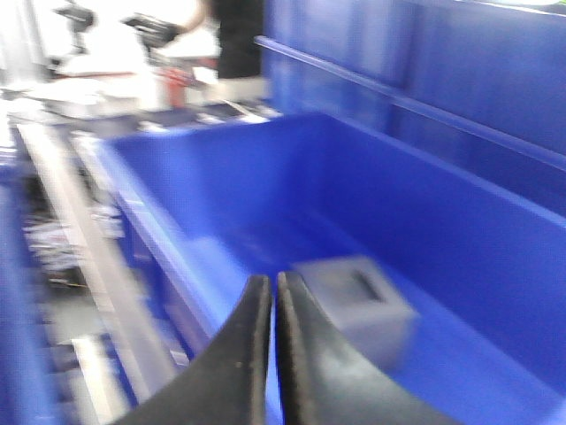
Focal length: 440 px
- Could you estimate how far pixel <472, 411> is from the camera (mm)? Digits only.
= 419
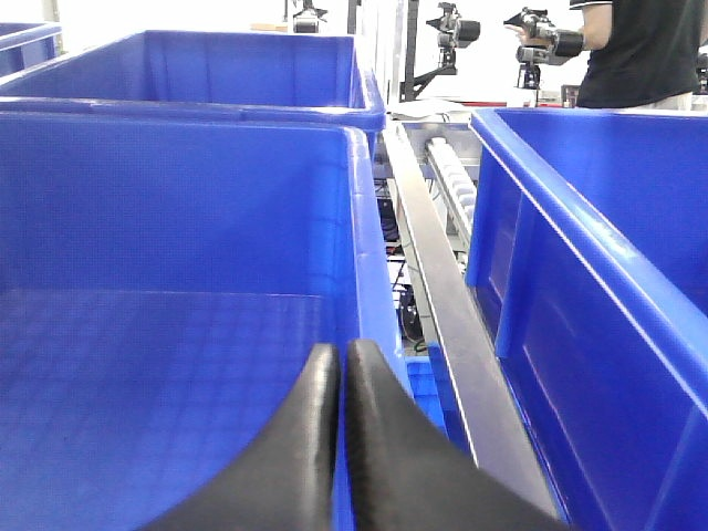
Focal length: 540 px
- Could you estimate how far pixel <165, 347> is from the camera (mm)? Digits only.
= 423
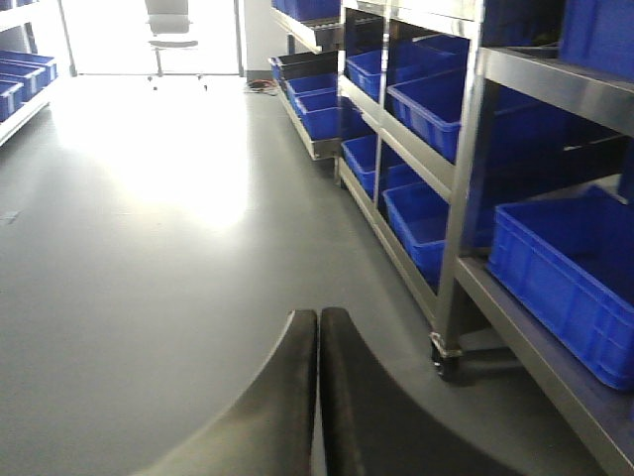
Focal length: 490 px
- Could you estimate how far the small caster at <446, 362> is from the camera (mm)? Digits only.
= 1349
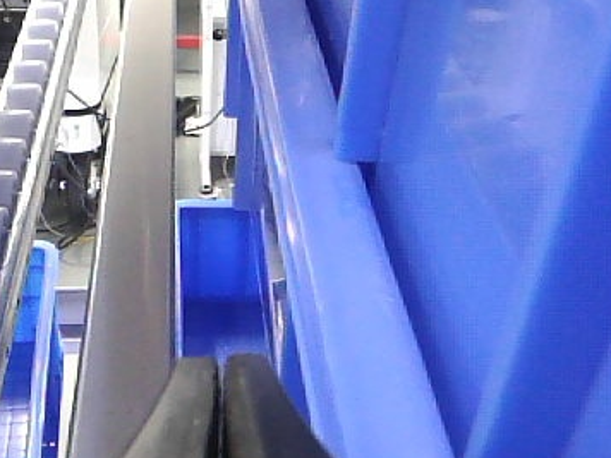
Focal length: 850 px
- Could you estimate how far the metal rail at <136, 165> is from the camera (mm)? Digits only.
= 486
